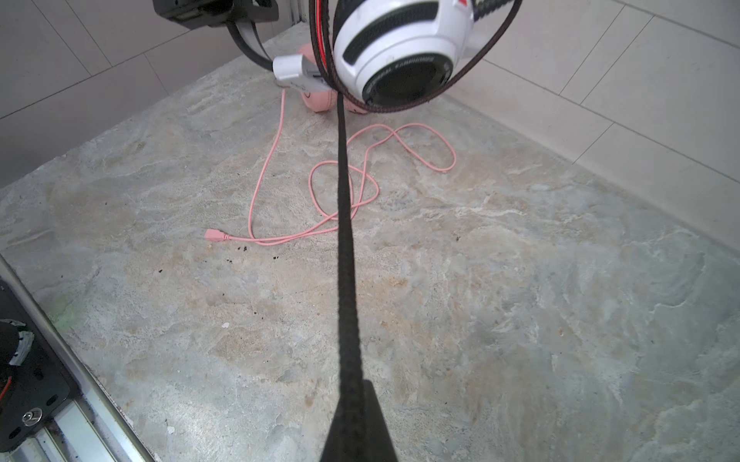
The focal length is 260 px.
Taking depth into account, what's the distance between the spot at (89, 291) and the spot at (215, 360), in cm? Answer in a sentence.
The actual distance between the spot at (89, 291) and the spot at (215, 360) is close to 19.7 cm.
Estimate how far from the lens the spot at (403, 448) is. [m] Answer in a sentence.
In this image, the depth of the spot at (403, 448) is roughly 0.288 m.
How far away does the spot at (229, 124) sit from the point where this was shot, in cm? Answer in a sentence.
The spot at (229, 124) sits 48.6 cm from the camera.
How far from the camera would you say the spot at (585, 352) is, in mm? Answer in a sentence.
In camera coordinates, the spot at (585, 352) has a depth of 343 mm.
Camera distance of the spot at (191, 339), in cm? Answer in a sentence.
The camera is separated from the spot at (191, 339) by 32.4 cm.
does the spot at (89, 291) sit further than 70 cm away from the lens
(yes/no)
no
